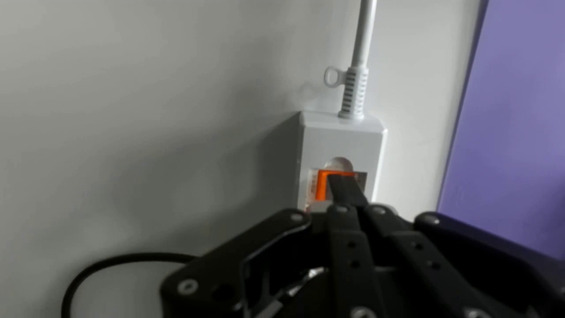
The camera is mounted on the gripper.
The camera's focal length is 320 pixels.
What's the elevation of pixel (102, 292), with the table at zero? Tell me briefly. It's 0 millimetres up.
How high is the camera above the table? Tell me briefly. It's 216 millimetres up.
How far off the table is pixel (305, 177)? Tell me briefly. It's 38 millimetres up.
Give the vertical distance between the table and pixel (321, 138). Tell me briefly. It's 40 millimetres up.
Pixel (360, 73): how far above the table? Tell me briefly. It's 23 millimetres up.
